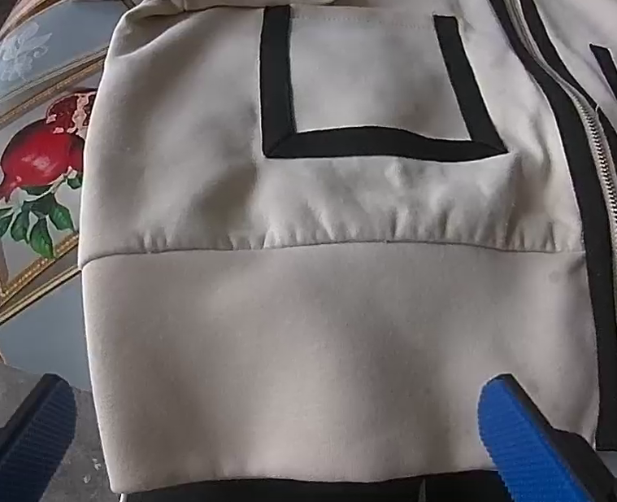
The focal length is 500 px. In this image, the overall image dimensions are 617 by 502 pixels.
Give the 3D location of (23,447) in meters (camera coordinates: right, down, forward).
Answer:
(-0.054, 0.039, 0.079)

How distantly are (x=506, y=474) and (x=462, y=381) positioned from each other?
0.092m

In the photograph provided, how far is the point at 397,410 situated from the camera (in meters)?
0.177

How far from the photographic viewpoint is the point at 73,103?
0.786 feet

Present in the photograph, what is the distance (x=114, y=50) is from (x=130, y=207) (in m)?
0.112

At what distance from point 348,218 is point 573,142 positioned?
0.443 feet

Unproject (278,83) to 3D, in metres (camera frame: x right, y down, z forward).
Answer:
(-0.015, -0.086, 0.245)

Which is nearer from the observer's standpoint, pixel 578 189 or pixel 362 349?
pixel 362 349

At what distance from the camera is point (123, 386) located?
17.2 cm

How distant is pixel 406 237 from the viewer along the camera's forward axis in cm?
20.0

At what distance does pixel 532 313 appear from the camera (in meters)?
0.197

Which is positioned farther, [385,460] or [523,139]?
[523,139]

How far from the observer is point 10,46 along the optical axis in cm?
26.3

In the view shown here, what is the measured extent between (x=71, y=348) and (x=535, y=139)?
243mm

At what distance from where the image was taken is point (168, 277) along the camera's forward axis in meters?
0.190

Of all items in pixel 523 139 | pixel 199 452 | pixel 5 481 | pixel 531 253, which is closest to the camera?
pixel 5 481

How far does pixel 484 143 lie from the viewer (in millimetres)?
235
